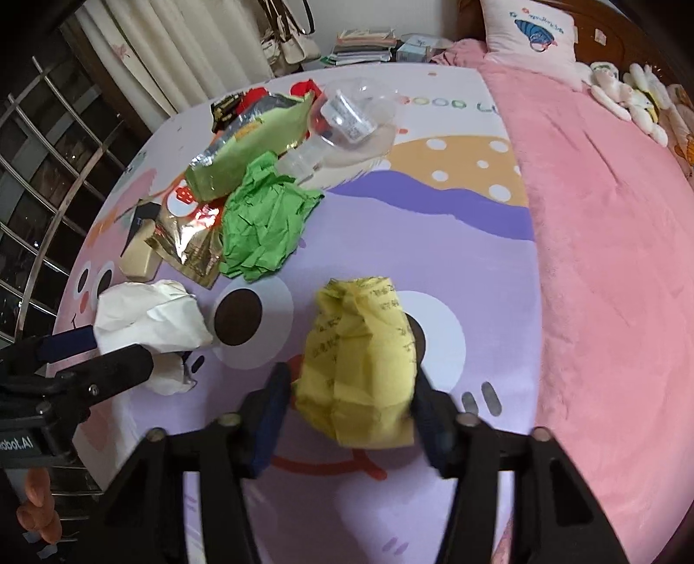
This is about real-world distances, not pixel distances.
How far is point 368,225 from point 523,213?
11.5 cm

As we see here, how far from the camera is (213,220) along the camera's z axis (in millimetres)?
194

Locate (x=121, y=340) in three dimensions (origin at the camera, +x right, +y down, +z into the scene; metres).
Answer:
(-0.113, 0.021, 0.096)

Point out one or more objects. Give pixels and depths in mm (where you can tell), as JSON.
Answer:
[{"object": "white wad", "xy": [148, 317], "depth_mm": 111}, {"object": "pink blanket", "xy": [607, 239]}, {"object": "crumpled yellow paper", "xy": [360, 360], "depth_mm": 96}]

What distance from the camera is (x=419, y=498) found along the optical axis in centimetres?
10.7

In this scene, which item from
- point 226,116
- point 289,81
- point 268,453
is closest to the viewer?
point 268,453

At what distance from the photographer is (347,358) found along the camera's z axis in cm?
9.7

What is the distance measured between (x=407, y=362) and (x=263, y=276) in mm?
118

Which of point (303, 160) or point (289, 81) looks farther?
point (289, 81)

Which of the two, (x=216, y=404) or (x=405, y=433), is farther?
(x=216, y=404)

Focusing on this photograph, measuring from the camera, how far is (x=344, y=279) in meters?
0.162

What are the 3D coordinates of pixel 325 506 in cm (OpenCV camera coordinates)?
(-1.3, 11.6, 11.4)

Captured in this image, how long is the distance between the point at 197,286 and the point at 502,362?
0.715 ft

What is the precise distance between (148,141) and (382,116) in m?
0.568

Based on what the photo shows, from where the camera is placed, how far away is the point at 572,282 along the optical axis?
0.250 metres

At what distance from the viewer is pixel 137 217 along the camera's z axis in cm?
21.7

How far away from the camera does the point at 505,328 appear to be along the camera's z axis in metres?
0.130

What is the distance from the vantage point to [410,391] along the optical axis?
97 millimetres
